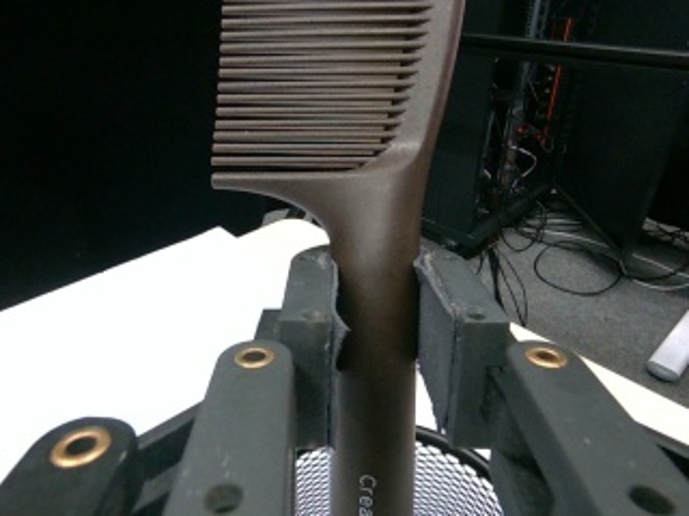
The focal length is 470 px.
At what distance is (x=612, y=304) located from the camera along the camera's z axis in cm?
139.9

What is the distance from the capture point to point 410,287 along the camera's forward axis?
9.7 centimetres

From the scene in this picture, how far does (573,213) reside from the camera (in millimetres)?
1814

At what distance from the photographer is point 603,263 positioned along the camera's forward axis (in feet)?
5.181

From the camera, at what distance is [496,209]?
5.461ft

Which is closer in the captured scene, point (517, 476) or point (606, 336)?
point (517, 476)

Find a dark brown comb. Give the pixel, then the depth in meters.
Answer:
[354,162], 0.095 meters

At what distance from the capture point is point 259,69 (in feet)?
0.310

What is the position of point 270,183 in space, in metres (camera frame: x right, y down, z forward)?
(-0.015, -0.015, 0.096)

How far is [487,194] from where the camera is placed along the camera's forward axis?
166.2 cm

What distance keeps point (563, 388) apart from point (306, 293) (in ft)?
0.140

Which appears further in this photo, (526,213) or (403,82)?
(526,213)

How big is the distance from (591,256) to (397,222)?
5.687 feet

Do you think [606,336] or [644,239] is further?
[644,239]

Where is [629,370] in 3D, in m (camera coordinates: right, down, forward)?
(0.714, 0.283, 1.179)

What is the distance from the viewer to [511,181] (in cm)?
171.1

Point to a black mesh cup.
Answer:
[451,478]

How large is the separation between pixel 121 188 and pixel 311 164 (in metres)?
0.598

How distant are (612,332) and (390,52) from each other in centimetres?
142.6
